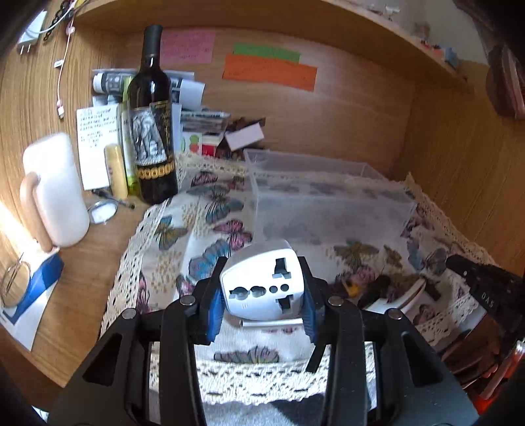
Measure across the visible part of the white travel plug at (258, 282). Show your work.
True span ≈ 3.7 cm
Edge pixels: (221, 288), (302, 276)
Apparent span = √((302 − 221)² + (288 − 276)²) = 82 px
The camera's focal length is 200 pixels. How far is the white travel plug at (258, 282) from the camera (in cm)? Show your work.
Depth = focal length × true span ÷ apparent span = 200 × 3.7 ÷ 82 = 9.0 cm
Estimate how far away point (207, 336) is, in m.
0.061
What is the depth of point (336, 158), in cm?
49.7
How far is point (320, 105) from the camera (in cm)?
41.7
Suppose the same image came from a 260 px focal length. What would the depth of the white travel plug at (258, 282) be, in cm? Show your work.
Depth = focal length × true span ÷ apparent span = 260 × 3.7 ÷ 82 = 11.7 cm
